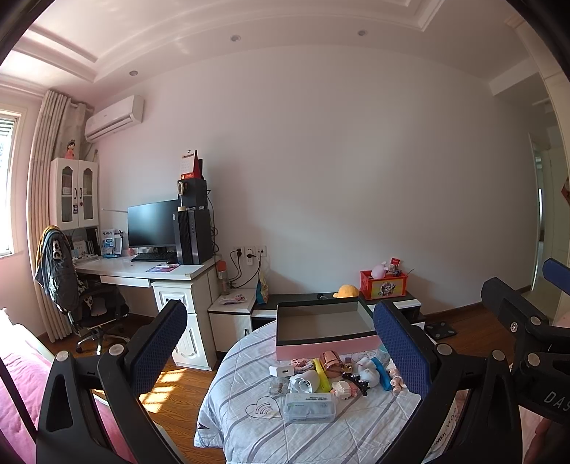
Measured from the camera, the closer of the white desk located at (144, 272) and the white cup located at (304, 382) is the white cup.
The copper-coloured cup located at (331, 363) is at a depth of forty-two centimetres.
Given the point at (402, 309) and the point at (167, 147), the farther one from the lens is the point at (167, 147).
Of the point at (413, 377) and the point at (416, 227), the more remote from the camera is the point at (416, 227).
The camera sees the point at (439, 178) at a depth of one hundred fifty-nine centimetres.
The distance of the white cup located at (304, 382) from the copper-coloured cup located at (331, 363) is about seven centimetres.
The vector from the white desk located at (144, 272) to the point at (167, 147) has a length of one hundred twelve centimetres.
